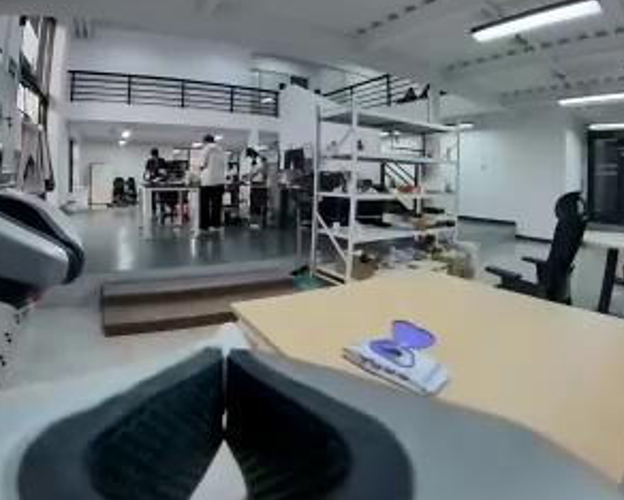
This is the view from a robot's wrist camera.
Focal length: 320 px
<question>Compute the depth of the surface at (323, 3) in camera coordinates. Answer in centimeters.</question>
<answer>approximately 271.3 centimeters</answer>
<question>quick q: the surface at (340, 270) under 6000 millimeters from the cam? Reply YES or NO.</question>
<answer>YES</answer>
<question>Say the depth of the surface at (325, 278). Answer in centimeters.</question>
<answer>approximately 377.7 centimeters</answer>
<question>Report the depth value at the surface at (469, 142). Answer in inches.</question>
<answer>approximately 266.6 inches</answer>
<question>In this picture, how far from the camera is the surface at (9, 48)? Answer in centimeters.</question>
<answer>approximately 191.1 centimeters</answer>
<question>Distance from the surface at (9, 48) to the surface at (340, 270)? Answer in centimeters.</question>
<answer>approximately 439.0 centimeters</answer>
